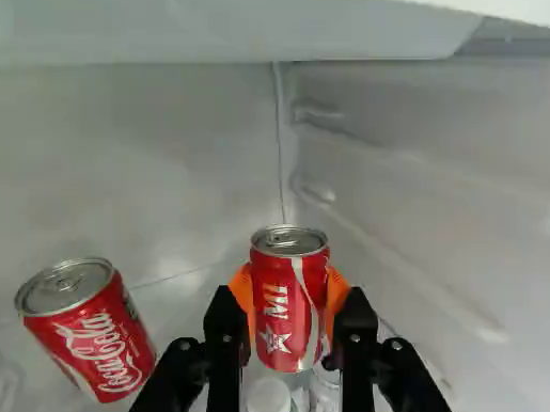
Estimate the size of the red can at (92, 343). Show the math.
Actual size ~ 10.9 cm
Opposite edges: (56, 265), (118, 398)
Size in pixels = sqrt((118 - 56)**2 + (398 - 265)**2) = 147 px
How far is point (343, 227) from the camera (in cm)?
27.9
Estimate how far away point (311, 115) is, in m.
0.28
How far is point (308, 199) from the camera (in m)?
0.33
